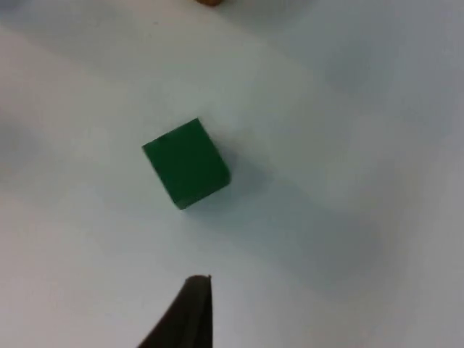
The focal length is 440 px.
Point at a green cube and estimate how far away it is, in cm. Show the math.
Position in the image: (185, 159)
Edges: (160, 179), (215, 148)
Span in pixels = √((215 - 160)² + (179 - 148)²) = 63 px
Physical span ≈ 4.8 cm
Distance = focal length · physical span / span in pixels = 440 · 4.8 / 63 = 33.5 cm
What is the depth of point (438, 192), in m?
0.382
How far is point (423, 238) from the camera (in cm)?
37.4
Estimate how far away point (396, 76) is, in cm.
39.9
